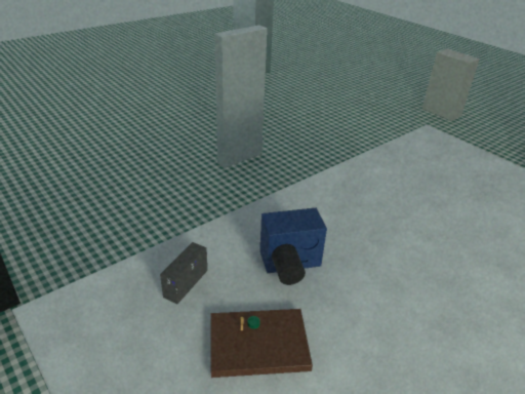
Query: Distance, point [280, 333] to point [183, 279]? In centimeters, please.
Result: 17.1cm
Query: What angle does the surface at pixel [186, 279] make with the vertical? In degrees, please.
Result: 0°
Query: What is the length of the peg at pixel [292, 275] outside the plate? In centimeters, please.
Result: 5.1cm
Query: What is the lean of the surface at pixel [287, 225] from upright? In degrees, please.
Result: 90°
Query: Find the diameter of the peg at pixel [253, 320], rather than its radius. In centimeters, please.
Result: 1.8cm
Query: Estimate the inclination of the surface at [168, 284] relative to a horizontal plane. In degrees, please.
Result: 89°
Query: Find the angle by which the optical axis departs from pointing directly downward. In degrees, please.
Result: 54°
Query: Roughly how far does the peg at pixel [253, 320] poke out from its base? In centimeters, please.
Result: 0.7cm
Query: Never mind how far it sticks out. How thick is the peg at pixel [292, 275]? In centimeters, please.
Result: 4.3cm
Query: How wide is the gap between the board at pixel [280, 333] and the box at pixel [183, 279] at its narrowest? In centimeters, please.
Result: 6.0cm
